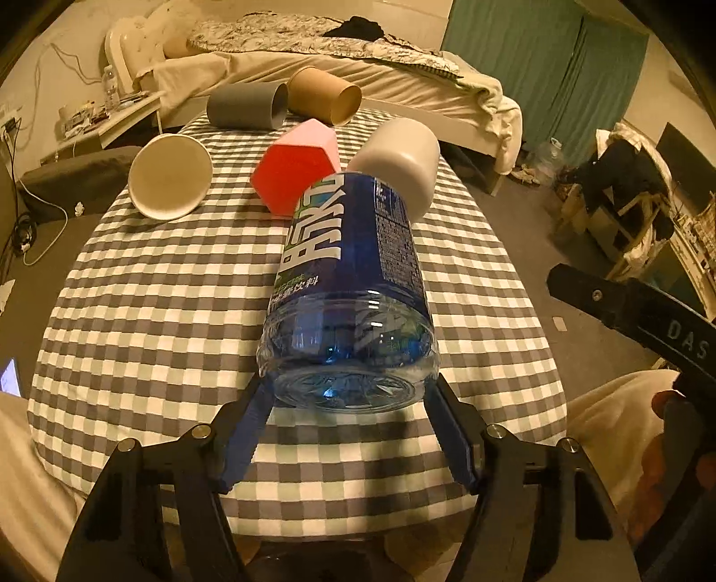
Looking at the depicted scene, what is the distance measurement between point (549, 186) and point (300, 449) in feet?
9.267

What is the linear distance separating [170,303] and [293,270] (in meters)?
0.102

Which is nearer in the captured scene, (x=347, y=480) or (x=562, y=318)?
(x=347, y=480)

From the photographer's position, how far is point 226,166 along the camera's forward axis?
23.9cm

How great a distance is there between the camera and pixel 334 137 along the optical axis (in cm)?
22.0

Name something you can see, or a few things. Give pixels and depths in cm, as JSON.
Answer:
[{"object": "brown paper cup", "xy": [324, 96], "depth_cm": 29.3}, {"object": "cream cup", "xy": [402, 156], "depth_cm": 16.6}, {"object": "grey cup", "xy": [246, 107], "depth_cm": 26.5}, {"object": "blue bottle", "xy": [353, 286], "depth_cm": 9.0}, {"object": "pink cup", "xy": [291, 175], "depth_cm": 17.7}, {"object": "white paper cup", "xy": [170, 177], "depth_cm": 16.8}]

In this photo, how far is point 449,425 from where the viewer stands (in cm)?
8.0

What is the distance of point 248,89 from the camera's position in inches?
10.05

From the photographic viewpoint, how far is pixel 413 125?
204 millimetres

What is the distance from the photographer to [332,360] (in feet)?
0.261

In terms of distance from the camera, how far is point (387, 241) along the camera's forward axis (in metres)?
0.107

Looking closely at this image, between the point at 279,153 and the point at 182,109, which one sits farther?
the point at 182,109

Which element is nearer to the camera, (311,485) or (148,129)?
(311,485)

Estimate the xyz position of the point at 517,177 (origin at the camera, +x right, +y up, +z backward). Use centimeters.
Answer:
(131.1, 100.1, -166.2)

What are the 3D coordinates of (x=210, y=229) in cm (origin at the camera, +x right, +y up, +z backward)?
(-10.5, 5.8, -18.6)

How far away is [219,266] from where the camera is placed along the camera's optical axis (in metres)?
0.169

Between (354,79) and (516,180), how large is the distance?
1516mm

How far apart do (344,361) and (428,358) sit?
0.030m
